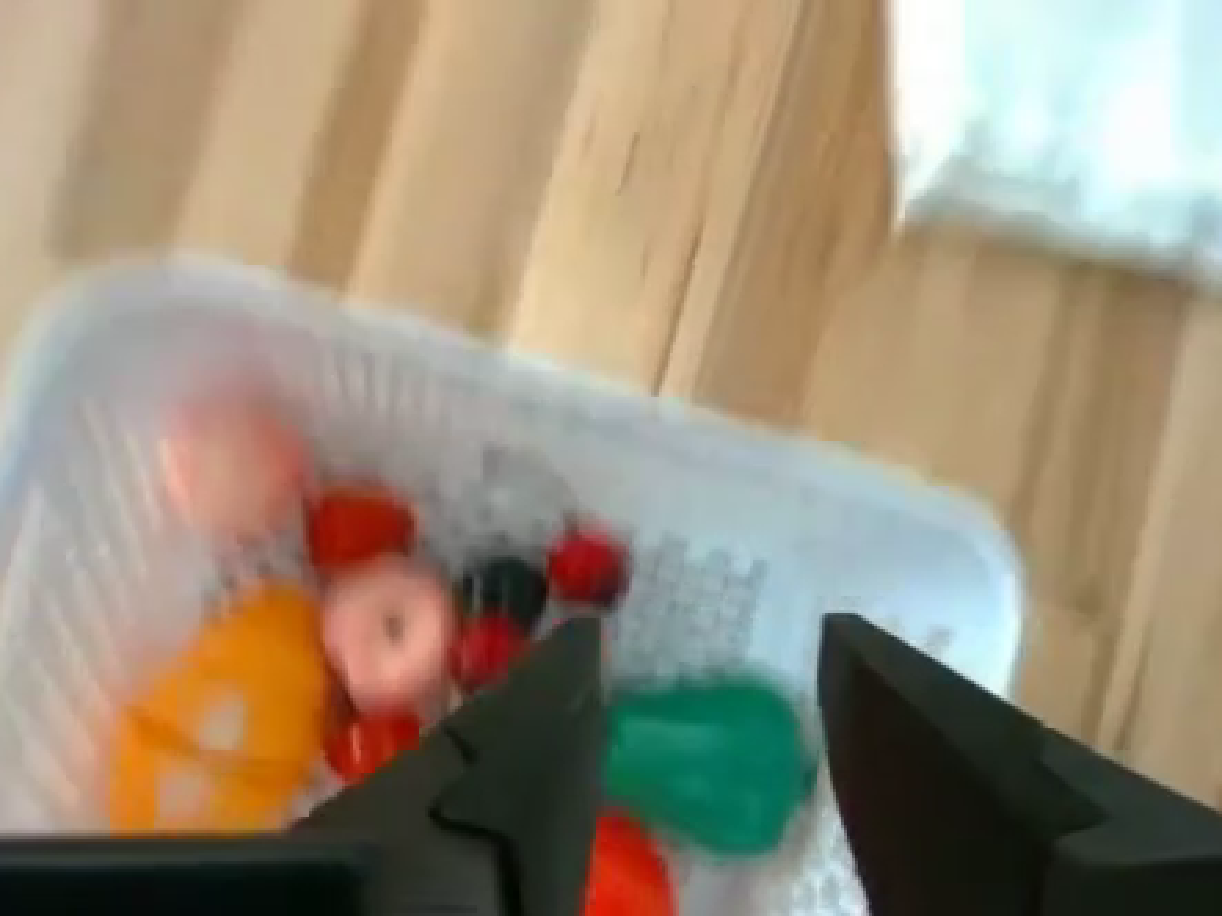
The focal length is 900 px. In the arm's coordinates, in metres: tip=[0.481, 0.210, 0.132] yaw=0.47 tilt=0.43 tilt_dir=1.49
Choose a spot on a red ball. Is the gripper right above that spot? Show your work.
Red ball: pixel (495, 635)
Spot straight below the gripper: (575, 584)
Gap right in the image ~ -0.022 m
Gap up in the image ~ -0.011 m
Image right, in the arm's axes = (cos(yaw), sin(yaw)) = (cos(0.47), sin(0.47)) = (0.892, 0.453)
Image up, in the arm's axes = (-sin(yaw), cos(yaw)) = (-0.453, 0.892)
Move = gap right * image right + gap up * image up = -0.022 * (0.892, 0.453) + (-0.011) * (-0.453, 0.892) = (-0.015, -0.020) m
New position = tip + move = (0.481, 0.210) + (-0.015, -0.020) = (0.466, 0.190) m
Length of the move = sqrt((-0.015)**2 + (-0.020)**2) = 0.025 m
Lined up (within 0.02 m)? 0.025 >= 0.02, so no
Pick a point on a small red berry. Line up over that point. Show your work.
Small red berry: pixel (588, 555)
Spot straight below the gripper: (575, 584)
Gap right in the image ~ 0.004 m
Gap up in the image ~ 0.007 m
Image right, in the arm's axes = (cos(yaw), sin(yaw)) = (cos(0.47), sin(0.47)) = (0.892, 0.453)
Image up, in the arm's axes = (-sin(yaw), cos(yaw)) = (-0.453, 0.892)
Move = gap right * image right + gap up * image up = 0.004 * (0.892, 0.453) + 0.007 * (-0.453, 0.892) = (0.000, 0.008) m
New position = tip + move = (0.481, 0.210) + (0.000, 0.008) = (0.481, 0.218) m
Length of the move = sqrt(0.000**2 + 0.008**2) = 0.008 m
Lined up to begin with (within 0.02 m)? 0.008 < 0.02, so yes
